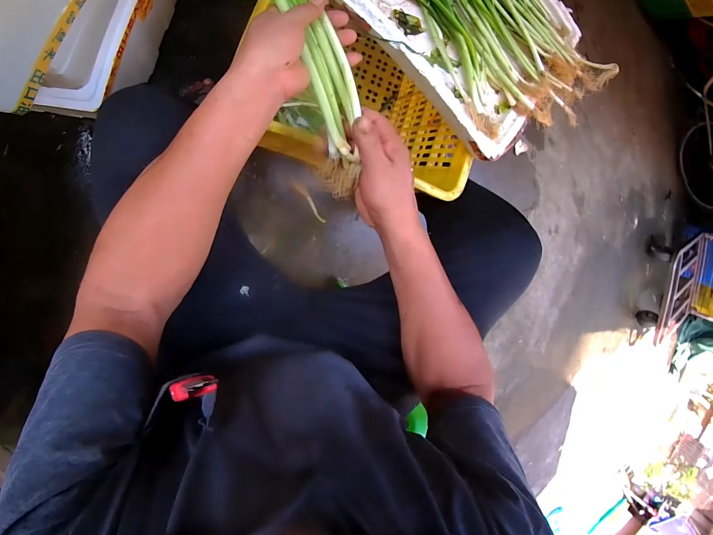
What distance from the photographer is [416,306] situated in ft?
1.31

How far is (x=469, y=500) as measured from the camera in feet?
0.69

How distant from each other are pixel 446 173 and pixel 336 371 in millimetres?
412

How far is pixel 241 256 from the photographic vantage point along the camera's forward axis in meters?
0.40

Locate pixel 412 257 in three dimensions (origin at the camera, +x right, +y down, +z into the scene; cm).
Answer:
(6.1, -1.0, 38.4)

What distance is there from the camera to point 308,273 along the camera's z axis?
921 mm

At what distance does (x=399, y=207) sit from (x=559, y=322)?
1.37 meters

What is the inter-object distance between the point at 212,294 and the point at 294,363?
118mm

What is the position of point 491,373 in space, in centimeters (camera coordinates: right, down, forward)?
(16.8, 12.9, 40.3)

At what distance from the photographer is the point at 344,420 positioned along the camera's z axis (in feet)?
0.91

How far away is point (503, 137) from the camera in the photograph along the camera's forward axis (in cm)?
54.2

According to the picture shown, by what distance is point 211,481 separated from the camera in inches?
6.62

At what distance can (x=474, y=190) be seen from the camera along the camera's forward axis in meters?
0.64

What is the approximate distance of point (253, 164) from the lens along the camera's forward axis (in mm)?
794

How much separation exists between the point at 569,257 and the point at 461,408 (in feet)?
4.05

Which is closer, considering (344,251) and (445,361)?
(445,361)

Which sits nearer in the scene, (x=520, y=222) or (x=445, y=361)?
(x=445, y=361)

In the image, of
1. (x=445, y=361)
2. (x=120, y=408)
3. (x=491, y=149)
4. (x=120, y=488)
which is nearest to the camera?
(x=120, y=488)

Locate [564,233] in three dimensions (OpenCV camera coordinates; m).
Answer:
(0.844, -0.123, 1.260)

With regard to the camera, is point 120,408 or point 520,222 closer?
point 120,408

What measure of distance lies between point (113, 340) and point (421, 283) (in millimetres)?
302

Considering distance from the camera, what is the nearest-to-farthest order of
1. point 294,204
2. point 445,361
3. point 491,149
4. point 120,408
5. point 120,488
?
point 120,488
point 120,408
point 445,361
point 491,149
point 294,204

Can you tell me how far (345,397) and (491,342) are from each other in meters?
1.06
